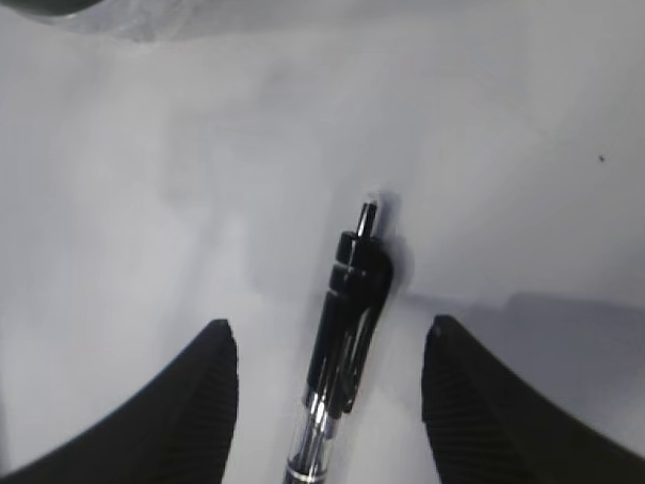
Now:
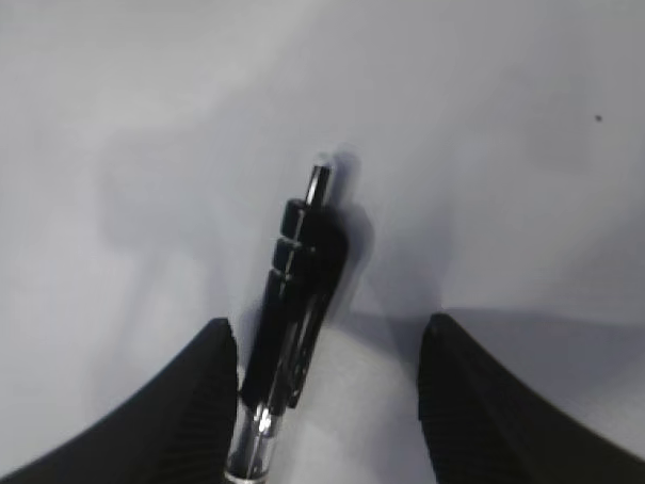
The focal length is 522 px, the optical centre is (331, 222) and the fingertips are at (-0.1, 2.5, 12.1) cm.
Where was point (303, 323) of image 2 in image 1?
[356, 334]
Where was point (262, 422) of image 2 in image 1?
[323, 424]
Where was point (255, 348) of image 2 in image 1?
[317, 356]
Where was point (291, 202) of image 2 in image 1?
[345, 233]
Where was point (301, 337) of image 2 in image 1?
[354, 347]
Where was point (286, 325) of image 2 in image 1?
[343, 337]
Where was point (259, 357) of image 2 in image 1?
[320, 365]
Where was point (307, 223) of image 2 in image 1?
[358, 251]
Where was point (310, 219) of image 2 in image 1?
[361, 247]
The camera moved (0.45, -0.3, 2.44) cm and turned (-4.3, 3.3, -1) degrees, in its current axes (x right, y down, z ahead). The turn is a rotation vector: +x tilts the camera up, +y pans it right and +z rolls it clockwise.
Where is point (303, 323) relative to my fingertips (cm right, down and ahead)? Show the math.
Match in image 1: (356, 334)
Lens distortion: small
Corrected for the turn = (356, 334) rotated by (4.3, -3.3, 1) degrees = (324, 294)
Parallax in y = 294 − 323 = -29 px
Pixels from centre = 294 − 222 = 72 px
Depth = (focal length × move down − pixels from centre × move ahead) / parallax = (522 × (-0.3) − 72 × 2.44) / (-29) = (-156.6 − 175.68) / (-29) = -332.28 / (-29) = 11.5 cm
Right of the camera = (x − centre x) × depth / focal length = (303 − 331) × 11.5 / 522 = -0.6 cm
Down from the camera = (y − centre y) × depth / focal length = (323 − 222) × 11.5 / 522 = 2.2 cm
From the fingertips = (right, down, depth) − fingertips = (-0.6, 2.2, 11.5) − (-0.1, 2.5, 12.1) = (-0.5, -0.3, -0.6) cm
If I closed now, would that point be between the fingertips? yes
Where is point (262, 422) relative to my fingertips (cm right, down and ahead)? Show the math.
Match in image 1: (323, 424)
Lens distortion: small
Corrected for the turn = (323, 424) rotated by (4.3, -3.3, 1) degrees = (290, 380)
Parallax in y = 380 − 422 = -42 px
Pixels from centre = 380 − 222 = 158 px
Depth = (focal length × move down − pixels from centre × move ahead) / parallax = (522 × (-0.3) − 158 × 2.44) / (-42) = (-156.6 − 385.52) / (-42) = -542.12 / (-42) = 12.9 cm
Right of the camera = (x − centre x) × depth / focal length = (262 − 331) × 12.9 / 522 = -1.7 cm
Down from the camera = (y − centre y) × depth / focal length = (422 − 222) × 12.9 / 522 = 4.9 cm
From the fingertips = (right, down, depth) − fingertips = (-1.7, 4.9, 12.9) − (-0.1, 2.5, 12.1) = (-1.6, 2.4, 0.8) cm
If I closed now, would that point be between the fingertips? no
